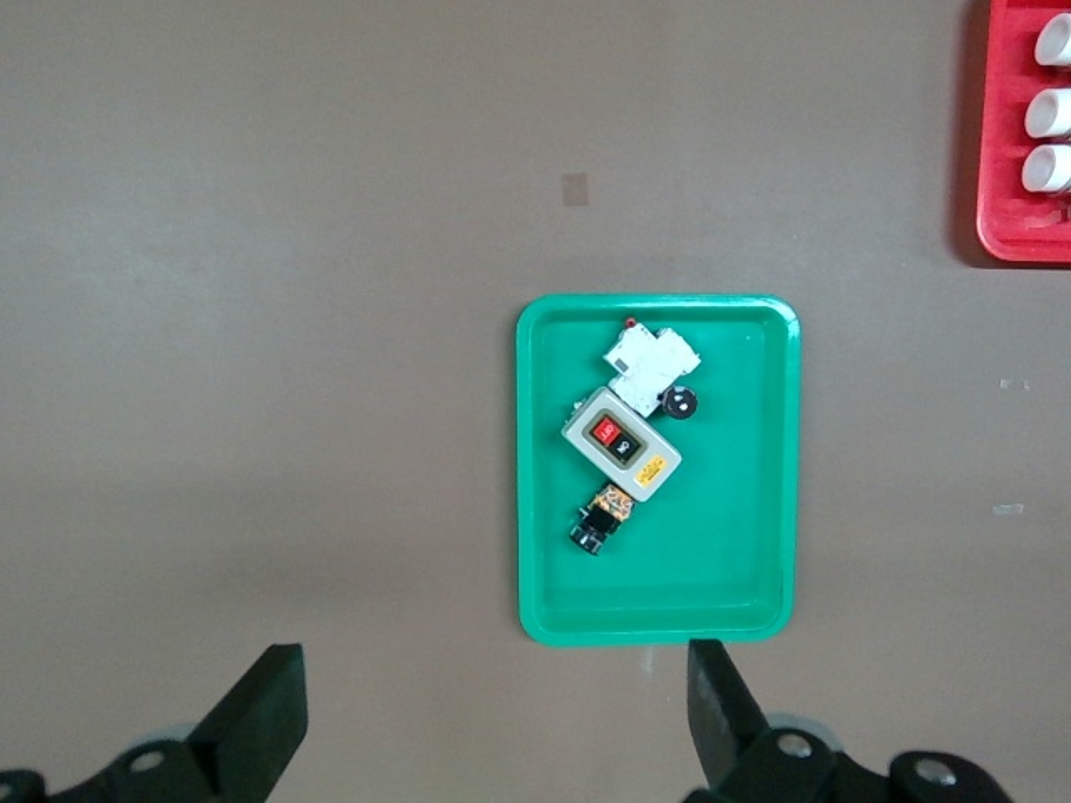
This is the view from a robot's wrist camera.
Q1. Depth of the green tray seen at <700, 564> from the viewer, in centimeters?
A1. 63.5 cm.

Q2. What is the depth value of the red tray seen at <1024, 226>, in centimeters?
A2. 62.0 cm.

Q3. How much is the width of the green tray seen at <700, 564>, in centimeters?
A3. 26.1 cm.

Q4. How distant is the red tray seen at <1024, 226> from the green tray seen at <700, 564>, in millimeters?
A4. 452 mm.

